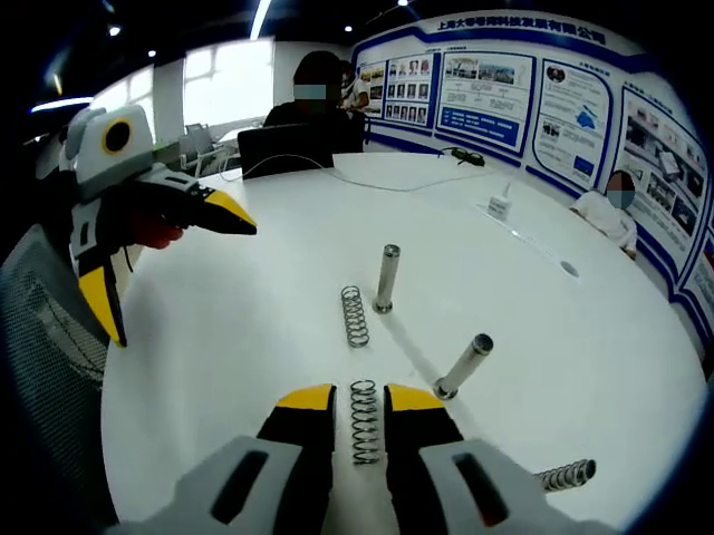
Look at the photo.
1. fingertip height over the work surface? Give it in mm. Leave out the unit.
17
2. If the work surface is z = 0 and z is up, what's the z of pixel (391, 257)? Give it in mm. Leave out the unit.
54
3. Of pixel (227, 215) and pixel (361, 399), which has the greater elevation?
pixel (227, 215)
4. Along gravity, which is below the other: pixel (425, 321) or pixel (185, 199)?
pixel (425, 321)
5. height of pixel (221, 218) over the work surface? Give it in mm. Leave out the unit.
77
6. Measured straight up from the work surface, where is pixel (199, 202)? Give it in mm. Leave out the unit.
92
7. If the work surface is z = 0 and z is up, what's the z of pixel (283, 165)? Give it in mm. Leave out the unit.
16
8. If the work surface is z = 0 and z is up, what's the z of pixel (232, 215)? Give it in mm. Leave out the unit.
79
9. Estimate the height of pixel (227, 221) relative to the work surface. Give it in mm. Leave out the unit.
75
